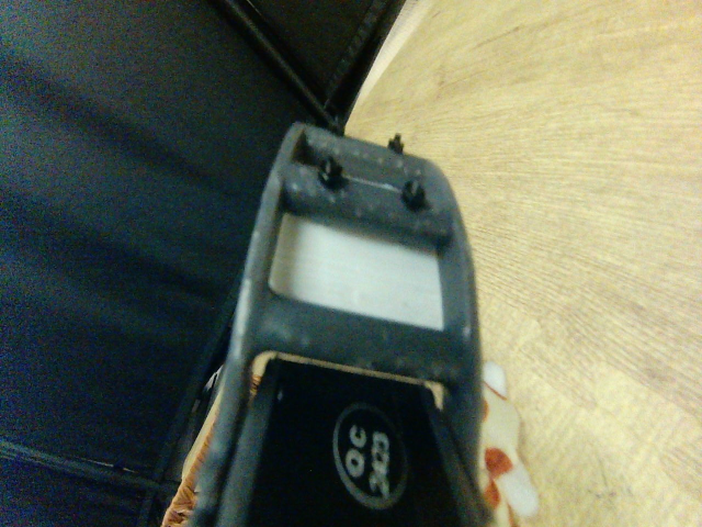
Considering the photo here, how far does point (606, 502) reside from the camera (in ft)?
0.37
